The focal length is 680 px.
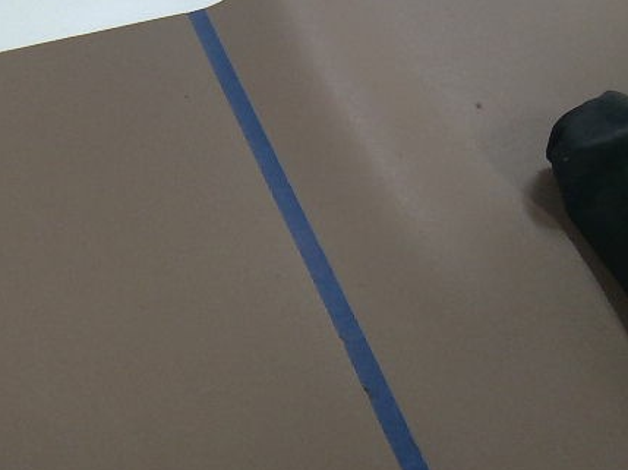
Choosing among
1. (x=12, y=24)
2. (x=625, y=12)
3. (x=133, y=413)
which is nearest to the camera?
(x=133, y=413)

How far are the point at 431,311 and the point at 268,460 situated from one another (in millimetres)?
95

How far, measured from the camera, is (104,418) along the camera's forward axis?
0.27 meters

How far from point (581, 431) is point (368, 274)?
0.359ft

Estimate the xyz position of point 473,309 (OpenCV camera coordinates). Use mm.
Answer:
(71, 33, 301)

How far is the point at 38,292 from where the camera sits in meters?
0.29

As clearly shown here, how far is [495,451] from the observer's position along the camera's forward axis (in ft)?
0.88

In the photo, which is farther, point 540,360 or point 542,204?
point 542,204

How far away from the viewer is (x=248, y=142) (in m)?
0.34

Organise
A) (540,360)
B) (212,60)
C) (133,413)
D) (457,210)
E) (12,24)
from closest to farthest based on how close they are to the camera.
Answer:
1. (133,413)
2. (540,360)
3. (457,210)
4. (212,60)
5. (12,24)

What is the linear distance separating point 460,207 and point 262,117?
0.359ft

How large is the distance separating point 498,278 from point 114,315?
0.17 metres

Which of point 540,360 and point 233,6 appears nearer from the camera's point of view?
point 540,360

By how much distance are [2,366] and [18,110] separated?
0.440ft

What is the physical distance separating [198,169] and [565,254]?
0.18m

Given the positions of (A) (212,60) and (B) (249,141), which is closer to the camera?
(B) (249,141)

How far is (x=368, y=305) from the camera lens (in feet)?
0.98

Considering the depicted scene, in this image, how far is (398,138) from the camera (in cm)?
34.9

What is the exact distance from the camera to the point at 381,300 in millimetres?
300

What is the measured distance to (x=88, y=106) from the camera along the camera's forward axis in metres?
0.34

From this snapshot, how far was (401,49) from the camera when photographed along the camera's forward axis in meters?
0.38

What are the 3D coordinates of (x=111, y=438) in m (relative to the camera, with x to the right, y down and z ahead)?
(-0.077, 0.078, 0.262)

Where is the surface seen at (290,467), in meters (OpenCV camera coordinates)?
(-0.009, 0.089, 0.261)
